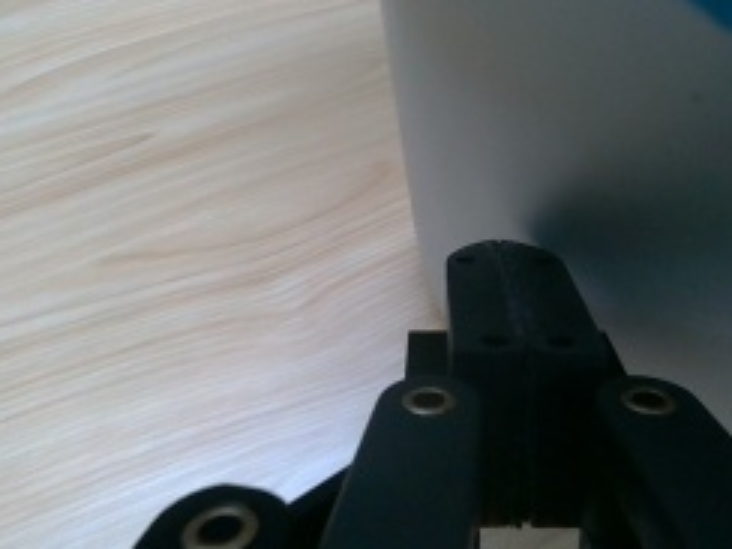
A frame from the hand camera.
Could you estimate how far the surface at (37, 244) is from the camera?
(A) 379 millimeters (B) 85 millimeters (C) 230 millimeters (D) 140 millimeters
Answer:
C
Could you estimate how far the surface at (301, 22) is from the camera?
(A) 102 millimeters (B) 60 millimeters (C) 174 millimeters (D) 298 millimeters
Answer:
D
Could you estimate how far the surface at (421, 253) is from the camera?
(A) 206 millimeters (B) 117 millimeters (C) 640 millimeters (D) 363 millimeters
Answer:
A
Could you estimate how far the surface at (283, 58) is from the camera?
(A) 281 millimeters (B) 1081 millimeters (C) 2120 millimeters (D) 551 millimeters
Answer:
A
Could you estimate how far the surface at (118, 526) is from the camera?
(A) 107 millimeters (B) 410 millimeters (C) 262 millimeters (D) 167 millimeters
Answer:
D
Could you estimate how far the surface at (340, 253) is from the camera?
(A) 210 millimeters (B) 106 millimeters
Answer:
A
